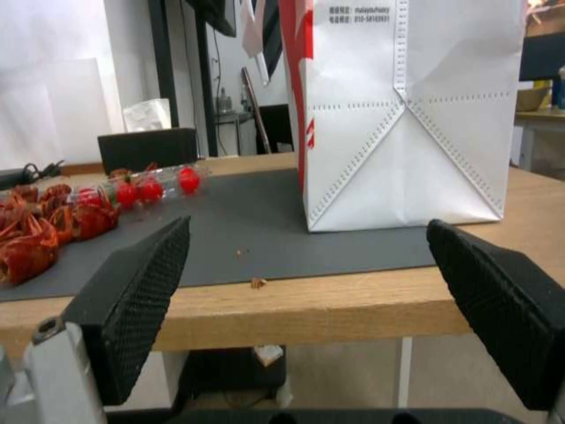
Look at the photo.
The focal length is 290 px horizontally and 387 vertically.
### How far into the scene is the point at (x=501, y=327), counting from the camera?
about 81 mm

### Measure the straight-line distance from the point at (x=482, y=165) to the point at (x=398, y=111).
about 92 mm

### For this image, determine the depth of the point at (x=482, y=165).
about 276 mm

